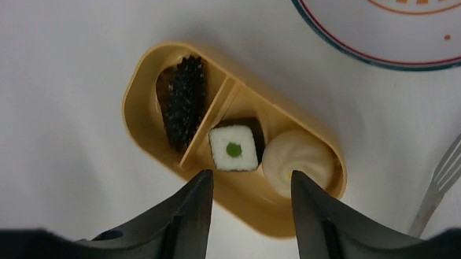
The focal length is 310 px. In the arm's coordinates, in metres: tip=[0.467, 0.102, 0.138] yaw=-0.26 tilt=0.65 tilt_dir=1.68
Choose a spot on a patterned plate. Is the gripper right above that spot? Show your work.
Patterned plate: pixel (403, 8)
Going straight down, the gripper lands at: (288, 127)
Gap right in the picture ≈ 0.079 m
Gap up in the picture ≈ 0.088 m
Picture right, in the arm's axes = (cos(yaw), sin(yaw)) = (cos(-0.26), sin(-0.26)) = (0.966, -0.257)
Picture up, in the arm's axes = (-sin(yaw), cos(yaw)) = (0.257, 0.966)
Move = gap right × picture right + gap up × picture up = 0.079 × (0.966, -0.257) + 0.088 × (0.257, 0.966) = (0.099, 0.065) m
Goal = tip + move = (0.467, 0.102) + (0.099, 0.065) = (0.566, 0.167) m
Length of the move = √(0.099² + 0.065²) = 0.118 m
Lined up (within 0.02 m)? 0.118 ≥ 0.02, so no
